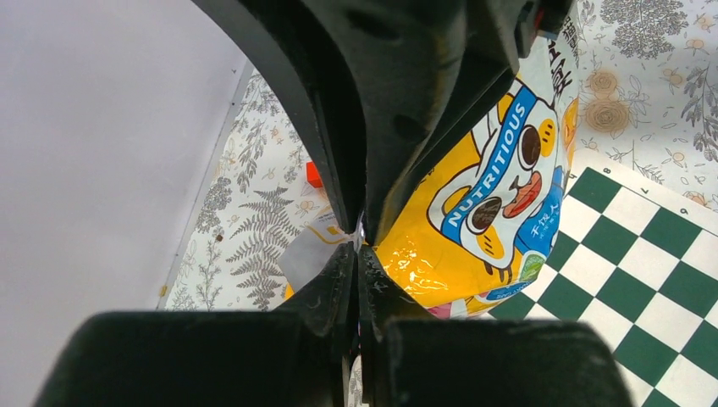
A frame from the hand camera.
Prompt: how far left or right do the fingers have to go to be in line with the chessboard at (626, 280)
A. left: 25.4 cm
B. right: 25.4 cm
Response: B

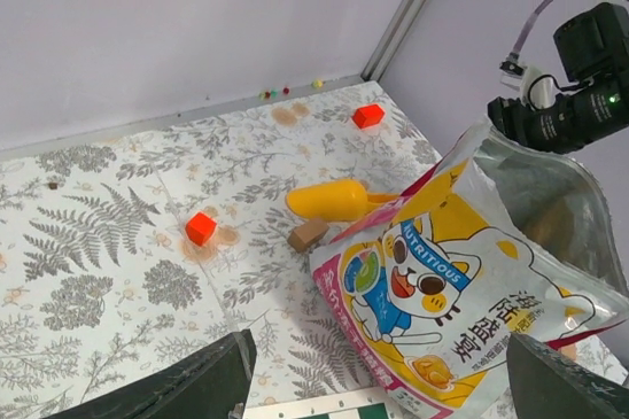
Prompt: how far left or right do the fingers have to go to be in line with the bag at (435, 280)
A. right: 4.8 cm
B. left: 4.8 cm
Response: A

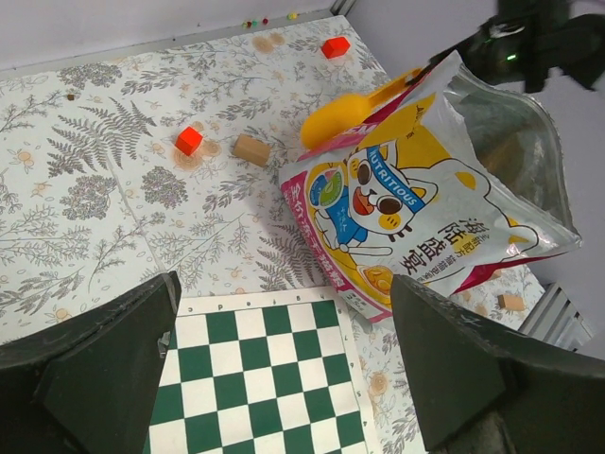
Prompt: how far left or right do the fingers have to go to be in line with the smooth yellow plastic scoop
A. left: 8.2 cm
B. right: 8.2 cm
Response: B

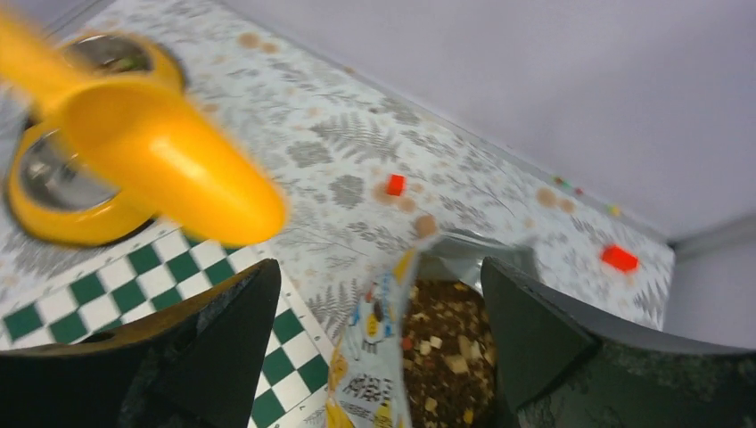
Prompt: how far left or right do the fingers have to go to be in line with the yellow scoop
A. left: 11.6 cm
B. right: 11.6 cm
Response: A

